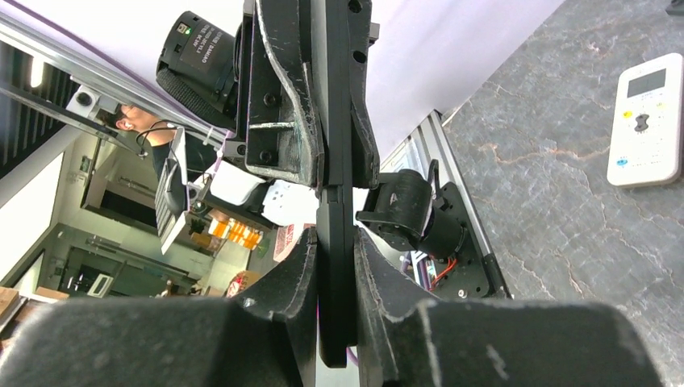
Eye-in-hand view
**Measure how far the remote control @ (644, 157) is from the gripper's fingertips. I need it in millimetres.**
About 314 millimetres.

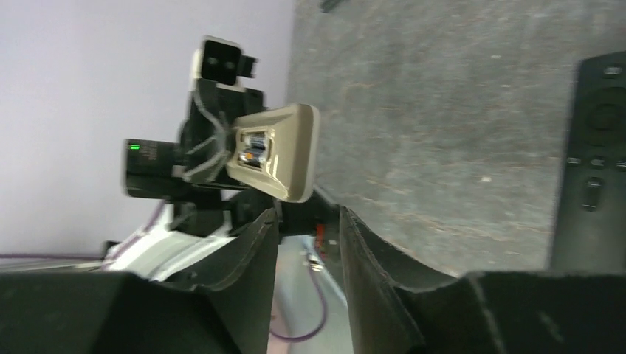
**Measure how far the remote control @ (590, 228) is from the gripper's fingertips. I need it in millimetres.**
About 167 millimetres.

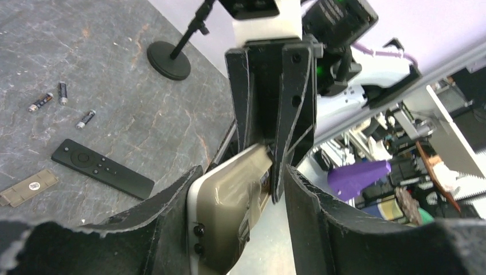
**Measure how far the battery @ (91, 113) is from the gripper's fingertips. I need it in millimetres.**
About 381 millimetres.

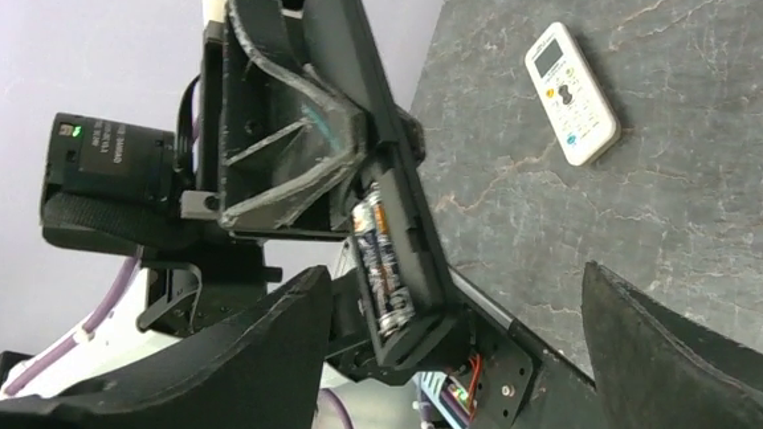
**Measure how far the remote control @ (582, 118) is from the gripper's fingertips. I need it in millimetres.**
About 326 millimetres.

